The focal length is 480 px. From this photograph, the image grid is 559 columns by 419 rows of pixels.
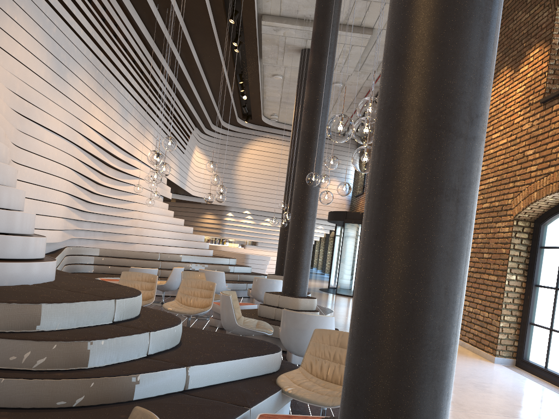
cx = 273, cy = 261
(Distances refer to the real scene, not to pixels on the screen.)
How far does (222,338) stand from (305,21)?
27.1ft

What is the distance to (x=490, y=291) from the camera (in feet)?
25.5

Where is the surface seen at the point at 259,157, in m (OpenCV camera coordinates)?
(-0.57, -4.11, 19.07)

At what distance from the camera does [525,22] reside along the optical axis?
760 centimetres

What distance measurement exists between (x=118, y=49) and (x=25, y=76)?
355 centimetres

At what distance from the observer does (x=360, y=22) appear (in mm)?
9861

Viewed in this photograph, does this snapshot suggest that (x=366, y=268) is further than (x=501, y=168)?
No

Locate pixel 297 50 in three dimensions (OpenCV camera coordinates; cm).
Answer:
(56, -496, 1131)

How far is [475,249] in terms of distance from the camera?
843 cm

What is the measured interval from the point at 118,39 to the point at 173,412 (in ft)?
25.4

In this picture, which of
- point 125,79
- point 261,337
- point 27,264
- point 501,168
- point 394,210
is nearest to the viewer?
point 394,210

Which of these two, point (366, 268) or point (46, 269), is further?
point (46, 269)

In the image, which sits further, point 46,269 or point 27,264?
point 46,269

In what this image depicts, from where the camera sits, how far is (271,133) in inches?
747

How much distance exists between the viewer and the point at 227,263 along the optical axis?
12.8 metres

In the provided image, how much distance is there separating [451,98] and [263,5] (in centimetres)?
937

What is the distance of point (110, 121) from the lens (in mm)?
8239

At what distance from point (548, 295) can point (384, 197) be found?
20.7ft

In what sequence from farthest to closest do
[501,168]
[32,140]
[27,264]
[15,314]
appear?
[501,168]
[32,140]
[27,264]
[15,314]

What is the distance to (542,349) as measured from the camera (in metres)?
6.79

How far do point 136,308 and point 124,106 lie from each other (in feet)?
21.1

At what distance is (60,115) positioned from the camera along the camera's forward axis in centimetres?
633

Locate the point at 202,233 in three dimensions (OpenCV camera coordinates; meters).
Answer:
(-2.95, -1.15, 20.00)
